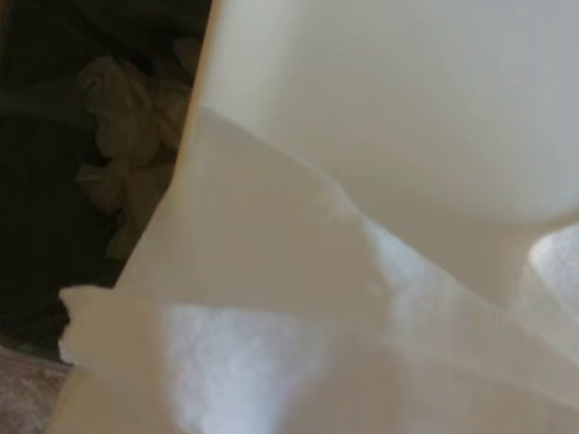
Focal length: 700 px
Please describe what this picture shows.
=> The picture shows a close, somewhat blurry view of thin, pale, paper-like sheets against a smooth, off-white object, with crumpled, pale material in a dark area on the left.
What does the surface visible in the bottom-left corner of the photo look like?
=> A mottled brownish surface
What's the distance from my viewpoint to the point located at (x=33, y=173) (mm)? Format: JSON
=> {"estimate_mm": 696}
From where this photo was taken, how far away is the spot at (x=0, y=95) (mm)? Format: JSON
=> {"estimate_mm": 620}
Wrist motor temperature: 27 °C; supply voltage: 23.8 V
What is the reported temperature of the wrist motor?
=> 27 °C
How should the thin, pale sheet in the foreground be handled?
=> Gently, to avoid tearing it
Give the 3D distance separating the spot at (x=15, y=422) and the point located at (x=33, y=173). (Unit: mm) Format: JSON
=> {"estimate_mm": 502}
